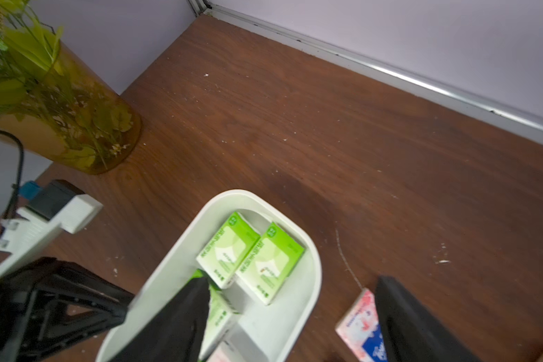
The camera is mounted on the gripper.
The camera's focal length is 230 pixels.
Estimate the straight-line distance from the gripper tips to the green packet at column 270, row 262. (Unit: millimeters)
Approximately 195 mm
What is the current distance between the fingertips and the blue label in millimeters?
Approximately 203 mm
